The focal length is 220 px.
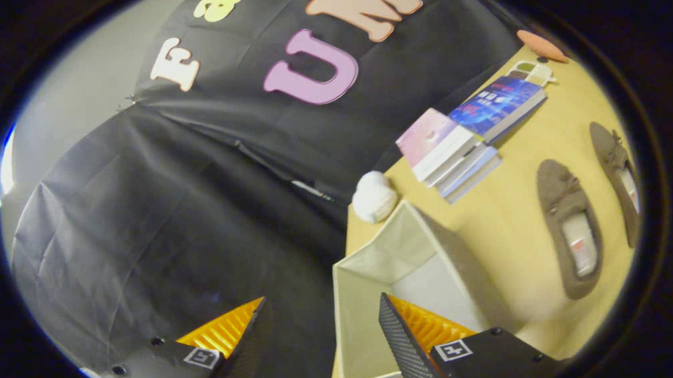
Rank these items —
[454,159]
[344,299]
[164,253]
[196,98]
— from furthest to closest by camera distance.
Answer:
1. [196,98]
2. [164,253]
3. [454,159]
4. [344,299]

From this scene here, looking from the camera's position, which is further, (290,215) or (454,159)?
(290,215)

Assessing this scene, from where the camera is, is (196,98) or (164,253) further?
(196,98)

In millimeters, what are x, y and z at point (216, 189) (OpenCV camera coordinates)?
(-429, -10, 707)

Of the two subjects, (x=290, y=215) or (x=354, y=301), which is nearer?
(x=354, y=301)

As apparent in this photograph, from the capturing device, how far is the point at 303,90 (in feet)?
2.433

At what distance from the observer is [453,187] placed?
16.82 inches

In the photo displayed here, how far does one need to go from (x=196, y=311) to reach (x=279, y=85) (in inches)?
35.82

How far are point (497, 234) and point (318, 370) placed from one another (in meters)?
0.607

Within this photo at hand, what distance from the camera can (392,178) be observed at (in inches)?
30.14

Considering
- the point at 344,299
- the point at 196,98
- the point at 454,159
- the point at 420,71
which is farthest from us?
the point at 196,98

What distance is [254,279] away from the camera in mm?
582

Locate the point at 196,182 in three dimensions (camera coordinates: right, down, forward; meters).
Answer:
(-0.502, -0.046, 0.675)

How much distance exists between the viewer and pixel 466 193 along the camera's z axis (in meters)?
0.426

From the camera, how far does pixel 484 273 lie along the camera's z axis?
280mm

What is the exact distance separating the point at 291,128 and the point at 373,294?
2.469 ft

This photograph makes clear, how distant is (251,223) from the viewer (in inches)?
27.22

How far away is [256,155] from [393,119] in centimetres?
59.0

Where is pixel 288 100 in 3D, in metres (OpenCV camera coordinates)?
(-0.179, -0.400, 0.769)

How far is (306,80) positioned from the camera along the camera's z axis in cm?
71.2

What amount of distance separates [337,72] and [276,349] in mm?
1025

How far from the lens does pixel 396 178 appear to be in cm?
74.2

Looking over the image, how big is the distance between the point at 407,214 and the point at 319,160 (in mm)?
667
